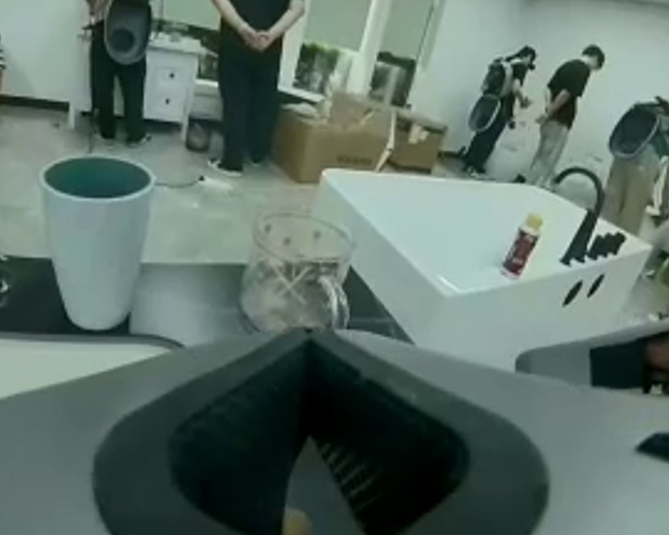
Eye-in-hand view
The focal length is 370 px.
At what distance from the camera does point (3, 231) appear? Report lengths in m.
I'd say 1.29 metres.
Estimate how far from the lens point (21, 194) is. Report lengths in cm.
I'd say 152 centimetres.
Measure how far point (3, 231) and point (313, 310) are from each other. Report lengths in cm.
It comes to 171 centimetres.
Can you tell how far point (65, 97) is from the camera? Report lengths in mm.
Maybe 2528 millimetres.
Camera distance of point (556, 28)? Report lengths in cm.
376 centimetres, roughly.
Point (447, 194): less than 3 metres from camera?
yes
